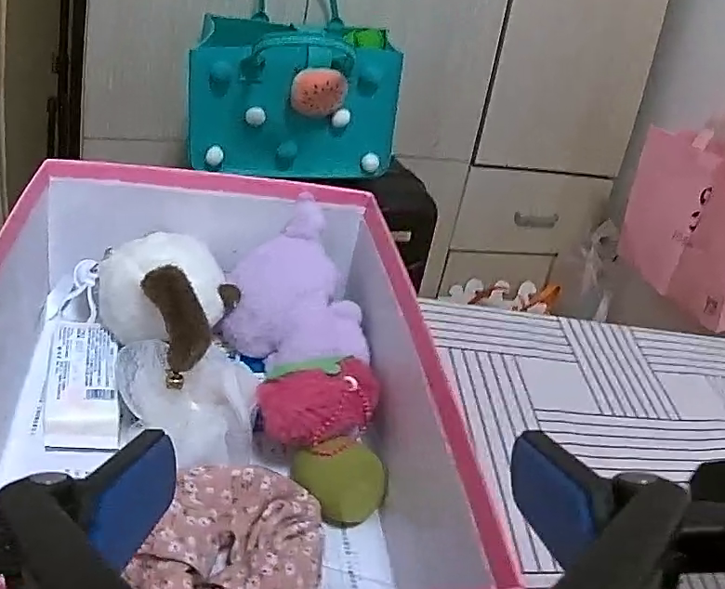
**Question:** Would you say the surface at column 242, row 274 is behind the surface at column 102, row 430, depth-wise, from the camera's view? Write 1 for yes and 0 for no.
**Answer:** 1

**Question:** Report the depth value at the surface at column 400, row 179. Use centimeters. Digits only.
**Answer:** 107.8

**Question:** Estimate the true distance between the surface at column 242, row 274 and the surface at column 718, row 417. Use centimeters. Digits only.
**Answer:** 37.6

**Question:** How far from the camera would you say the surface at column 4, row 464 is? Use centimeters. Digits only.
**Answer:** 31.2

**Question:** Straight-line distance, the surface at column 513, row 219 to the surface at column 362, row 510? Use centimeters. Digits only.
**Answer:** 111.4

**Question:** Does the surface at column 718, row 417 appear deeper in the image than the surface at column 513, row 219? Write 1 for yes and 0 for no.
**Answer:** 0

**Question:** What's the distance to the surface at column 362, row 510 from the camera position? Use centimeters. Digits only.
**Answer:** 32.8

**Question:** Please determine how far apart the surface at column 4, row 464 and the surface at column 102, row 430 are. Use centimeters. Digits only.
**Answer:** 5.6

